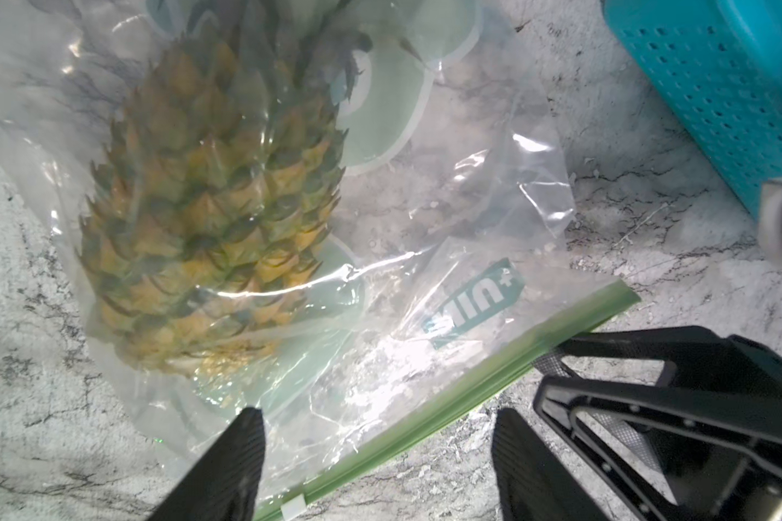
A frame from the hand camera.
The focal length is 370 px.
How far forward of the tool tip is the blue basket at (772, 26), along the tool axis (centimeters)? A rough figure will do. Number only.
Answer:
9
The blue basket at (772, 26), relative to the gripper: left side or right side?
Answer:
right
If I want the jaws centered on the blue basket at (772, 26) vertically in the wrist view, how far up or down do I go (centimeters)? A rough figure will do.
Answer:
up by 9
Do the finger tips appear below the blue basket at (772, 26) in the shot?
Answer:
yes
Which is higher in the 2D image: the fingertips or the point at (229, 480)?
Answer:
the fingertips
